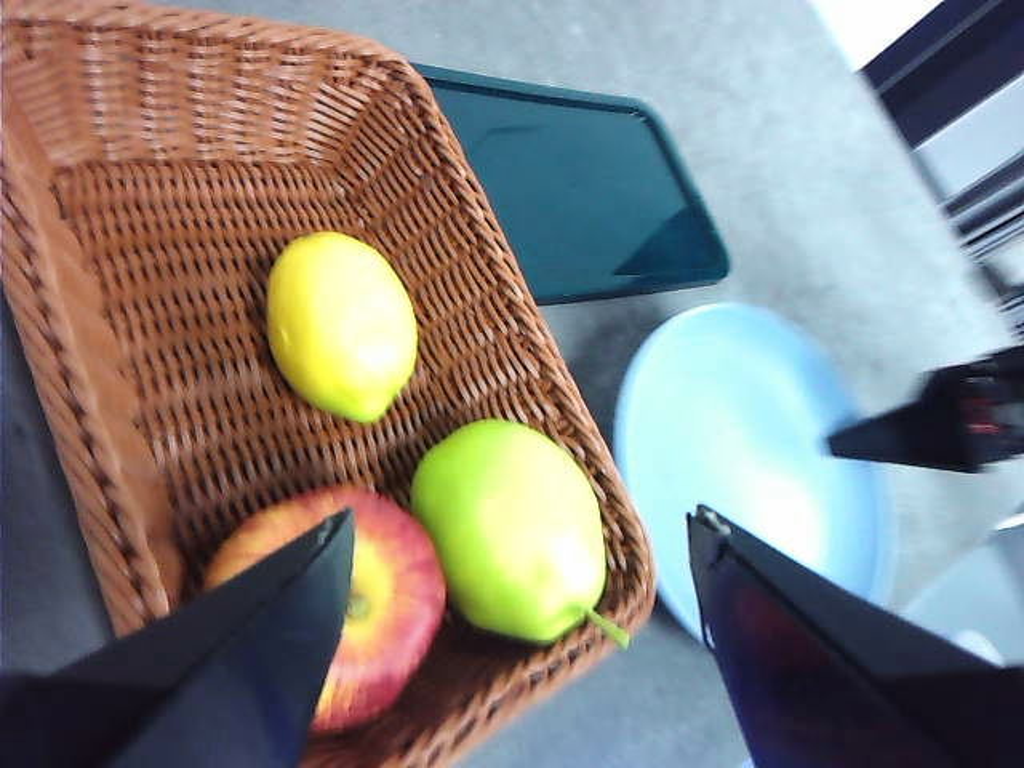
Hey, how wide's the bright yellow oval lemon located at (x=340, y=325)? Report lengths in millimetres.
57 mm
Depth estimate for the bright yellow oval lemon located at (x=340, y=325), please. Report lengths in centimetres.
27.3 cm
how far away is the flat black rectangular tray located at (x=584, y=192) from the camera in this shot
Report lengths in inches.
19.6 in
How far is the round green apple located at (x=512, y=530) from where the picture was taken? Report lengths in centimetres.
25.5 cm
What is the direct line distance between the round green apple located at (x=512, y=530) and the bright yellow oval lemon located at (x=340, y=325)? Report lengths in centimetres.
10.0 cm
